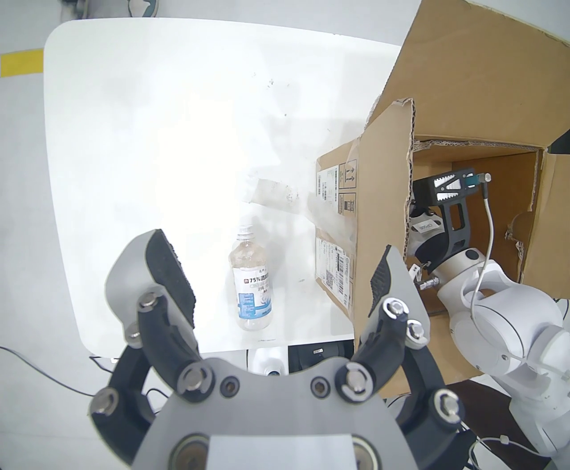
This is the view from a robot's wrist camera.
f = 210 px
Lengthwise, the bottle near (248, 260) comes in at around 18.3 centimeters.
